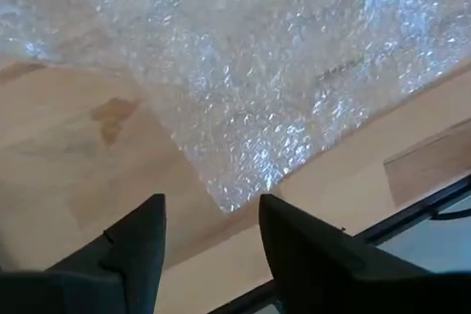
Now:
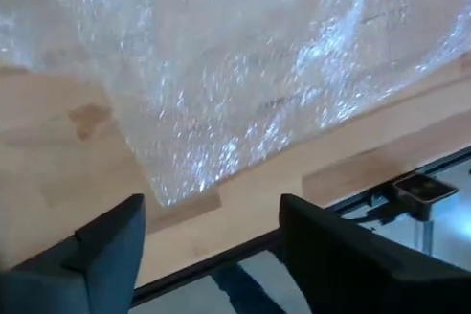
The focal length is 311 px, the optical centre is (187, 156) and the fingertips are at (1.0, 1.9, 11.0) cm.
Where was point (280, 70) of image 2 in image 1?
[344, 20]
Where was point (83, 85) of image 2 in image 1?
[106, 78]
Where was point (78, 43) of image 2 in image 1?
[99, 27]
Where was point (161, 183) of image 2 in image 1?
[219, 184]
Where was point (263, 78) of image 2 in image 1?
[325, 34]
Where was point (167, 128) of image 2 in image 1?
[217, 115]
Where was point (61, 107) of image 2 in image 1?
[82, 106]
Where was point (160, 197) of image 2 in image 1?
[220, 202]
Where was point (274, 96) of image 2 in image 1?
[342, 55]
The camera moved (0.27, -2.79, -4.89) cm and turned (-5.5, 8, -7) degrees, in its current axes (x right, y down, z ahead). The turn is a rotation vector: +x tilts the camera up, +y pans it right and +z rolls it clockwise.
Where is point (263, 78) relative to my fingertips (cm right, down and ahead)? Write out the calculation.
In image 1: (325, 34)
Lens distortion: small
With the camera's turn undone = (325, 34) rotated by (5.5, -8, 7) degrees = (295, 21)
Disparity in y = 21 - 78 = -57 px
Pixels from centre = 21 - 156 = -135 px
Depth = (focal length * move down - pixels from centre * move ahead) / disparity = (311 * (-2.79) - (-135) * (-4.89)) / (-57) = (-867.69 - 660.15) / (-57) = -1527.84 / (-57) = 26.8 cm
Right of the camera = (x - centre x) * depth / focal length = (263 - 187) * 26.8 / 311 = 6.5 cm
Down from the camera = (y - centre y) * depth / focal length = (78 - 156) * 26.8 / 311 = -6.7 cm
Offset = (right, down, depth) - fingertips = (6.5, -6.7, 26.8) - (1.0, 1.9, 11.0) = (5.5, -8.6, 15.8) cm
Would closing now pinch that exact spot? no
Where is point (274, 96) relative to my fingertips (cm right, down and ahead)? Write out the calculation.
In image 1: (342, 55)
Lens distortion: small
With the camera's turn undone = (342, 55) rotated by (5.5, -8, 7) degrees = (307, 45)
Disparity in y = 45 - 96 = -51 px
Pixels from centre = 45 - 156 = -111 px
Depth = (focal length * move down - pixels from centre * move ahead) / disparity = (311 * (-2.79) - (-111) * (-4.89)) / (-51) = (-867.69 - 542.79) / (-51) = -1410.48 / (-51) = 27.7 cm
Right of the camera = (x - centre x) * depth / focal length = (274 - 187) * 27.7 / 311 = 7.7 cm
Down from the camera = (y - centre y) * depth / focal length = (96 - 156) * 27.7 / 311 = -5.3 cm
Offset = (right, down, depth) - fingertips = (7.7, -5.3, 27.7) - (1.0, 1.9, 11.0) = (6.7, -7.2, 16.7) cm
Would closing now pinch that exact spot? no
